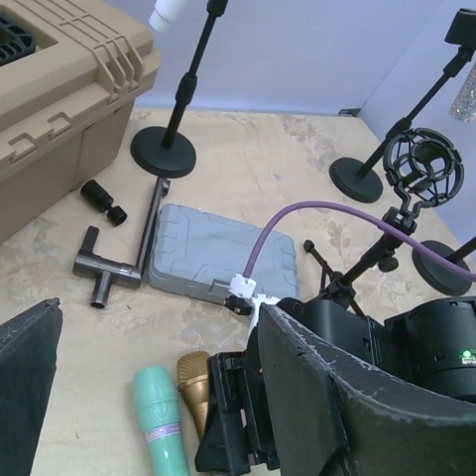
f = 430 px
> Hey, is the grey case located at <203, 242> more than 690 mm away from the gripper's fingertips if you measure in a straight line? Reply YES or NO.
NO.
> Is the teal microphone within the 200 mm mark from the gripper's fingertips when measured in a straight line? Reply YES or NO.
NO.
